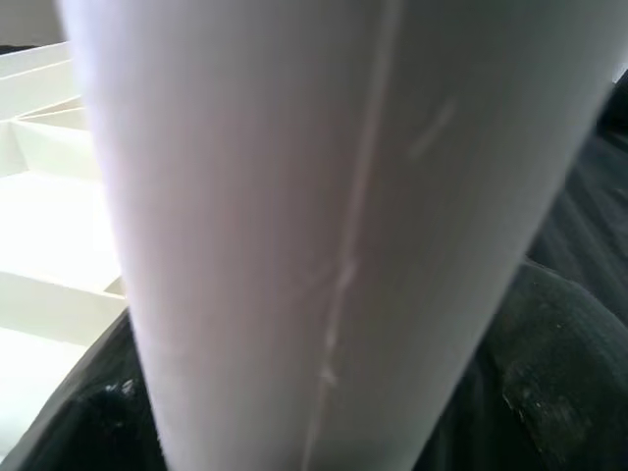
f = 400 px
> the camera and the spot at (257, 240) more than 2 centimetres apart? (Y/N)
Y
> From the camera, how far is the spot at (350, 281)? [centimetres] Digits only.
5.4
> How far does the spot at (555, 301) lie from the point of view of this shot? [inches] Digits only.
2.5
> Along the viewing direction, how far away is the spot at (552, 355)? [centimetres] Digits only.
6.0
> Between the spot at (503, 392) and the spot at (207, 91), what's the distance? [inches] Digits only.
2.4
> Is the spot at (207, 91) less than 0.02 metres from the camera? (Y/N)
N
